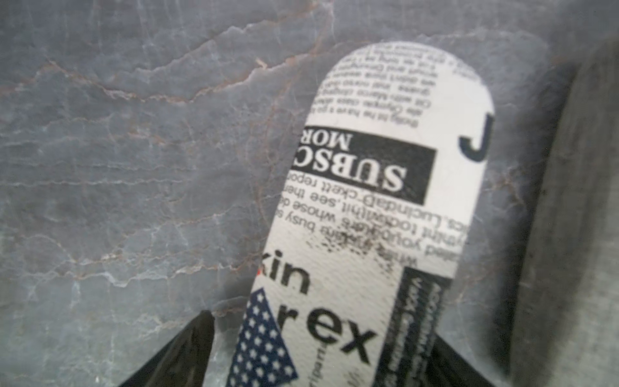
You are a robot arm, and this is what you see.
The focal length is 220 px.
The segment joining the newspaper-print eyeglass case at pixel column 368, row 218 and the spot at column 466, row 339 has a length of 3.4 inches.
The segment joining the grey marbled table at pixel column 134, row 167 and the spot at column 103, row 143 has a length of 0.7 inches.
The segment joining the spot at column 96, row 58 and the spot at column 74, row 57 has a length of 0.4 inches.
